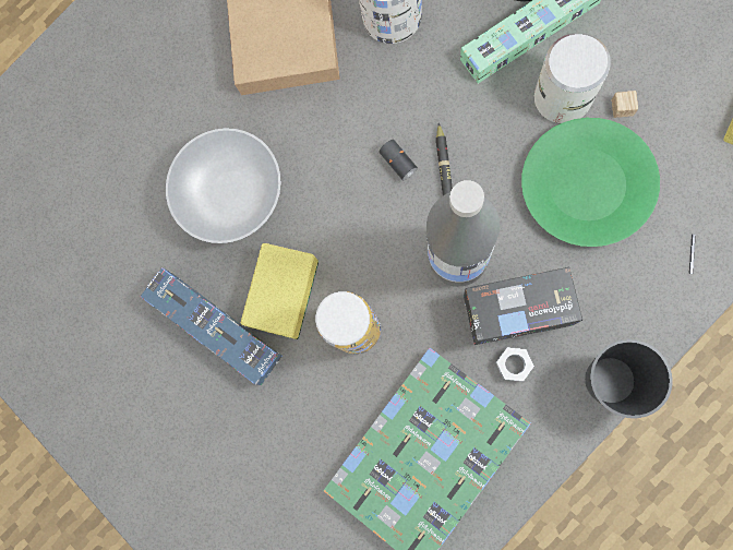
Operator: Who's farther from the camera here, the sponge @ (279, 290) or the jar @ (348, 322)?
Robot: sponge
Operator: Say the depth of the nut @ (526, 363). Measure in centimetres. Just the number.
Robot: 91.2
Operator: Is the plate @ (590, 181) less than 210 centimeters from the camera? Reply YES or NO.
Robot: YES
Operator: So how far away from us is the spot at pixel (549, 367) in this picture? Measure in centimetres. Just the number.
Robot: 92.9
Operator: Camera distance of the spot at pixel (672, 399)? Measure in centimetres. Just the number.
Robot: 160.2
